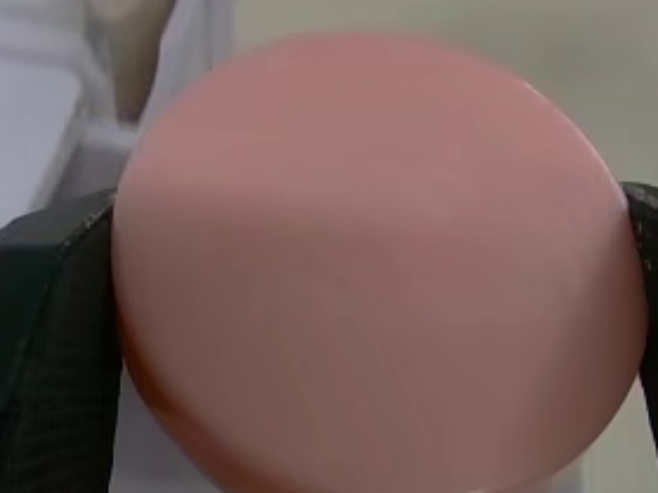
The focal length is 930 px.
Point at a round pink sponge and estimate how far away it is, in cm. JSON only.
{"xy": [376, 286], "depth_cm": 8.9}
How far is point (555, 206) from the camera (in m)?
0.096
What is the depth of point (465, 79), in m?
0.105
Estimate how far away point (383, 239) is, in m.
0.092
